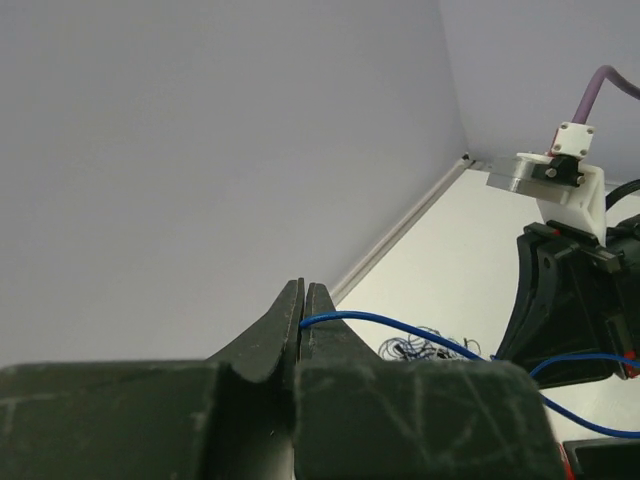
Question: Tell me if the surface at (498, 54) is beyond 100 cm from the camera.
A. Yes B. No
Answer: B.

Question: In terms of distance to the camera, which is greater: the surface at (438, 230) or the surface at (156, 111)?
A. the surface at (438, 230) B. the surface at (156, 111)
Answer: A.

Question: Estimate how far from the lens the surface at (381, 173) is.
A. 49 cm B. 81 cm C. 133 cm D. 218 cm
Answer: B.

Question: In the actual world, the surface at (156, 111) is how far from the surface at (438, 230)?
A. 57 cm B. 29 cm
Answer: A.

